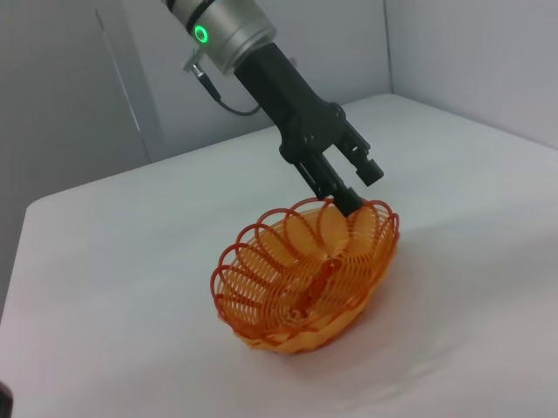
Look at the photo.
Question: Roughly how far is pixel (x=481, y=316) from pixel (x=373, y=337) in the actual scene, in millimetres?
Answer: 77

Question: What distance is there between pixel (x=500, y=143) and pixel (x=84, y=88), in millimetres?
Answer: 639

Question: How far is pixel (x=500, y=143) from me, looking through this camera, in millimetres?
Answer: 625

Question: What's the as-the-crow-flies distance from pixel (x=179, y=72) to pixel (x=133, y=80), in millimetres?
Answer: 90

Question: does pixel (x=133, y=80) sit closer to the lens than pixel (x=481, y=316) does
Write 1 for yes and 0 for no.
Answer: 0

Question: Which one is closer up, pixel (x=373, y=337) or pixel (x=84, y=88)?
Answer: pixel (x=373, y=337)

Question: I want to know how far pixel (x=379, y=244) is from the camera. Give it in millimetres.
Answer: 432

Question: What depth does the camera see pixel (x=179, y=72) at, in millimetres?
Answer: 791

